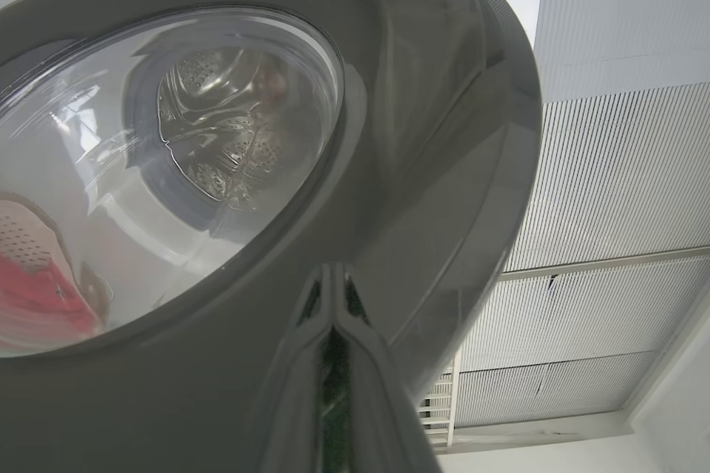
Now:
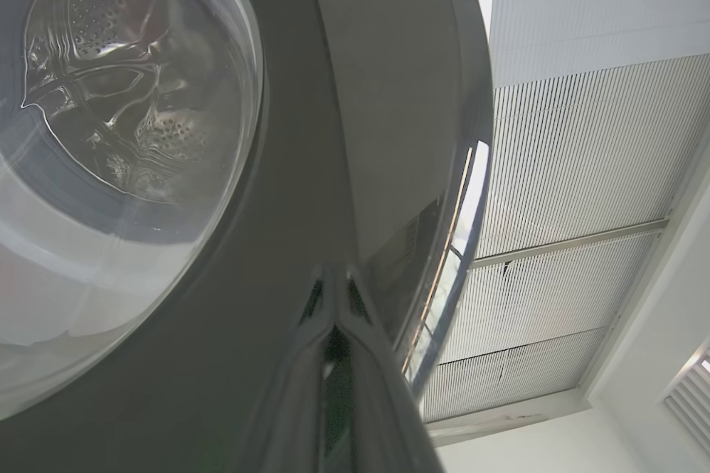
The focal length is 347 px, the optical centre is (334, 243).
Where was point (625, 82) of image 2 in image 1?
[694, 99]
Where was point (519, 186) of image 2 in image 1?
[572, 198]
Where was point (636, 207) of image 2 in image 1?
[699, 229]
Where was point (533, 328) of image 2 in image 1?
[577, 344]
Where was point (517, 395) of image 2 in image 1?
[554, 411]
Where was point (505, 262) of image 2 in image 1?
[552, 275]
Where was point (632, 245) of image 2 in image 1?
[693, 268]
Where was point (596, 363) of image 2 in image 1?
[643, 387]
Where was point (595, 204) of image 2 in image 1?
[653, 223]
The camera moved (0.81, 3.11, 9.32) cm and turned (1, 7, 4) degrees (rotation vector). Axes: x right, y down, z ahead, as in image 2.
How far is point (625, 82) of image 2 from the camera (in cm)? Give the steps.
Match in image 1: (694, 99)
Lens distortion: too large to triangulate
Depth by eye ≈ 148.4 cm
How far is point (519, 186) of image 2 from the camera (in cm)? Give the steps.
Match in image 1: (572, 198)
Lens distortion: small
Corrected for the turn = (572, 198) rotated by (-1, -7, -4) degrees = (511, 193)
Disparity in x = 511 - 519 = -8 px, too small to triangulate
Depth by eye ≈ 175.3 cm
